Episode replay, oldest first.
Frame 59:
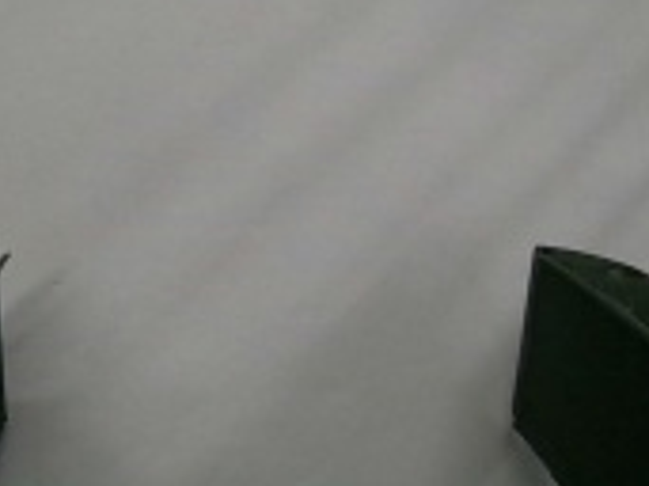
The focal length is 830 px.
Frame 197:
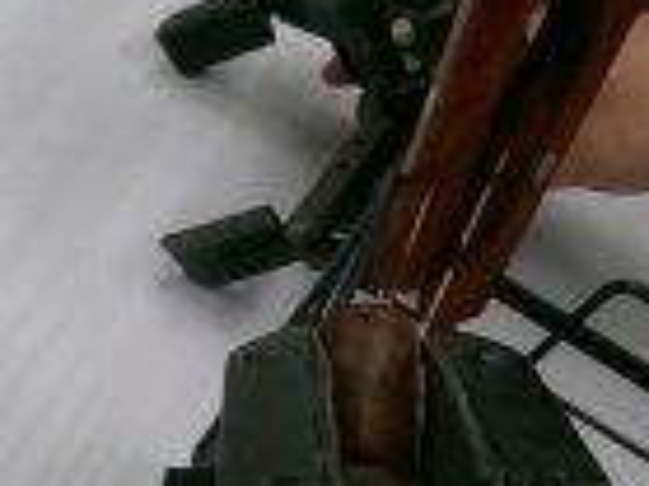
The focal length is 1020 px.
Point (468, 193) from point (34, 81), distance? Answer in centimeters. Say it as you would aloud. twenty-one centimetres
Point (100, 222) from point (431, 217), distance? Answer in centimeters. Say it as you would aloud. seventeen centimetres
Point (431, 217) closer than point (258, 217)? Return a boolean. true
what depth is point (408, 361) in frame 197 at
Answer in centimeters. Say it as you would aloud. twelve centimetres
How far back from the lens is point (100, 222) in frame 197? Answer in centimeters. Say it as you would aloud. thirty-four centimetres
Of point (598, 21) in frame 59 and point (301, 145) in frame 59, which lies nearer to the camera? point (301, 145) in frame 59
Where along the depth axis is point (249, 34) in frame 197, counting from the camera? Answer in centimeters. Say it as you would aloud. thirty-eight centimetres
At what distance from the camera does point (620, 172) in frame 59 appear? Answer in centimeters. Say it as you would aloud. thirteen centimetres
